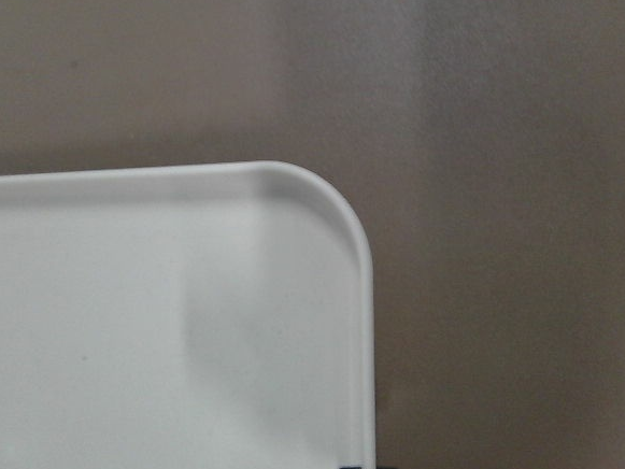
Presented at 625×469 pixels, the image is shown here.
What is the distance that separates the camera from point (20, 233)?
0.218m

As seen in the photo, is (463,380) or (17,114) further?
(17,114)

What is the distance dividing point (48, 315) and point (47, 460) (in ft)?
0.196

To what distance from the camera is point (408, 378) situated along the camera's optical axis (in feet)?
0.661

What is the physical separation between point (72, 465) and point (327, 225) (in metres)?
0.144

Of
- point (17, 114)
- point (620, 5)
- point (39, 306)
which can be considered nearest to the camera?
point (620, 5)

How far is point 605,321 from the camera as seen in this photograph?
187 millimetres

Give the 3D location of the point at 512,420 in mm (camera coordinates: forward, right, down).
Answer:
(193, 78, 72)

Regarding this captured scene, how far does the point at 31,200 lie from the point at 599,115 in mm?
237

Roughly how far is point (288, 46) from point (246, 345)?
0.422ft

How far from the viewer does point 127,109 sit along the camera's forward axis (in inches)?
9.14

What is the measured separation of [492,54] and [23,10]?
0.737 ft

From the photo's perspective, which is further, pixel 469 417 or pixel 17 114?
pixel 17 114

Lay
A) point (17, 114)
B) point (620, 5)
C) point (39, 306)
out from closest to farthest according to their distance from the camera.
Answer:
point (620, 5) → point (39, 306) → point (17, 114)

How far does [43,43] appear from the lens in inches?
9.57

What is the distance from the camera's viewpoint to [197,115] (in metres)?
0.224

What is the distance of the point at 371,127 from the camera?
8.17 inches

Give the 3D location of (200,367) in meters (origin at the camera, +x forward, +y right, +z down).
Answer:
(0.201, -0.045, 0.053)

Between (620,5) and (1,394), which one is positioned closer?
(620,5)

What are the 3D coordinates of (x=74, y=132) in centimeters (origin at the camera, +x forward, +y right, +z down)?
(23.8, -11.3, -4.8)

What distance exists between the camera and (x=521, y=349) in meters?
0.193

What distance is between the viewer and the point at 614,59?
18.8 cm

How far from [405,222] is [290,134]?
2.44 inches
